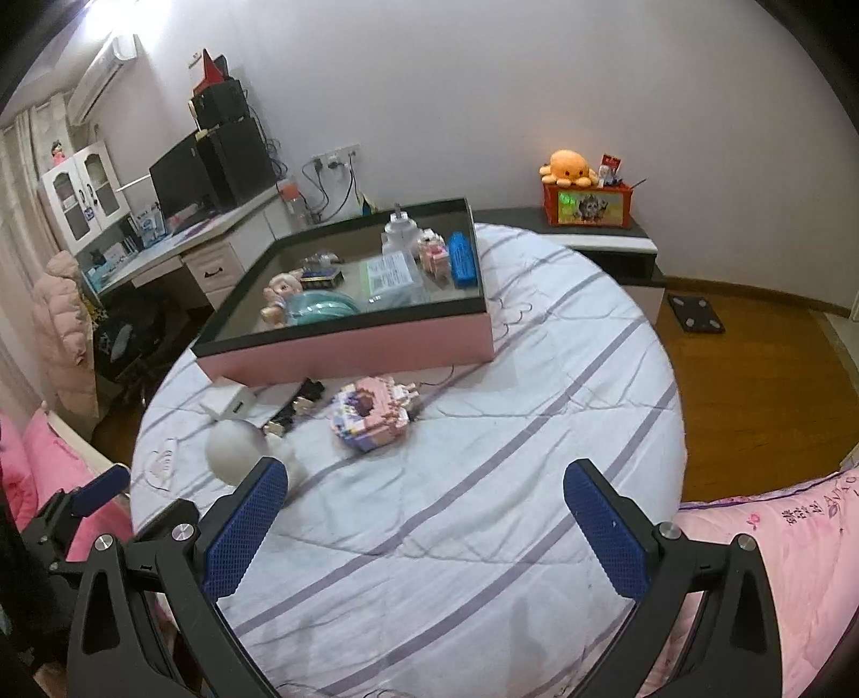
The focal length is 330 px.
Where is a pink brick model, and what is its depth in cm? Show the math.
Position in the image: (368, 417)
Edge pixels: (358, 448), (382, 376)
Size in the image = sqrt((382 - 358)**2 + (448 - 376)**2) = 76 px
Physical size ~ 5.3 cm
Depth = focal length * physical size / size in the image = 330 * 5.3 / 76 = 23.0 cm
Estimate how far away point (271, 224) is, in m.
1.198
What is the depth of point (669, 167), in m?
0.891
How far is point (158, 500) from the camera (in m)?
0.211
